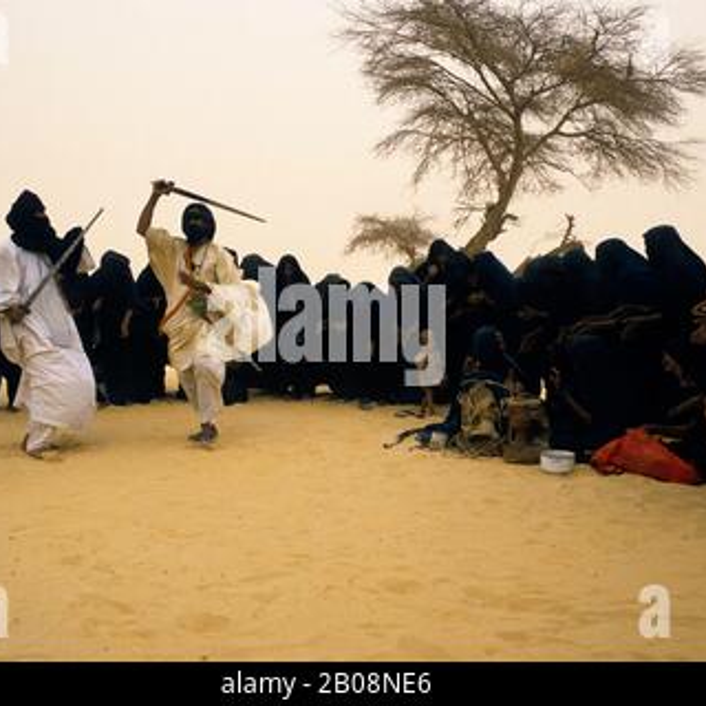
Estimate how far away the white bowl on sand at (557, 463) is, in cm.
681.2
